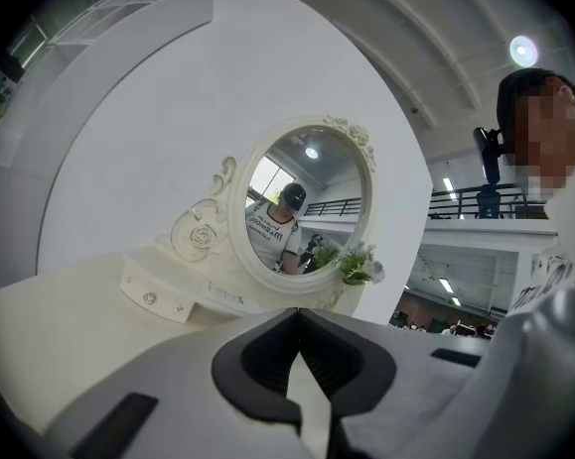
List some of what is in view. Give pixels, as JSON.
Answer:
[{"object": "mirror", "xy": [304, 211]}]

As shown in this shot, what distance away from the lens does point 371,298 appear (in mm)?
612

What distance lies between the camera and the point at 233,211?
0.410m

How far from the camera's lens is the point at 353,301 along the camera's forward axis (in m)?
0.445

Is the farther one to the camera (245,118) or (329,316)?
(245,118)

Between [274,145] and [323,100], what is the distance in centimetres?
30.9

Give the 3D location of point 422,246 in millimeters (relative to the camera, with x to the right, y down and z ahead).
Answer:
(2330, 274, 2047)

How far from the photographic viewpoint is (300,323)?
0.311ft

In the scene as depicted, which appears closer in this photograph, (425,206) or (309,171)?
(309,171)

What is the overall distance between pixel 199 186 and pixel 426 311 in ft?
18.076

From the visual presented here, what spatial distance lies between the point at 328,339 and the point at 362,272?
39.0 centimetres

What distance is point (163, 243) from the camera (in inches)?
13.46

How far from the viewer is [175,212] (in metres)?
0.352

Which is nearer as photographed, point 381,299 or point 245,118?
point 245,118

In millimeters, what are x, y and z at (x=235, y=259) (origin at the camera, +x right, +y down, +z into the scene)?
(-146, 83, 409)

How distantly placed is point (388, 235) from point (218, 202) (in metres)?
0.707

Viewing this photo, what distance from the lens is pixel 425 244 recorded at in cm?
192.8

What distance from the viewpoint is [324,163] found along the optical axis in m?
0.535
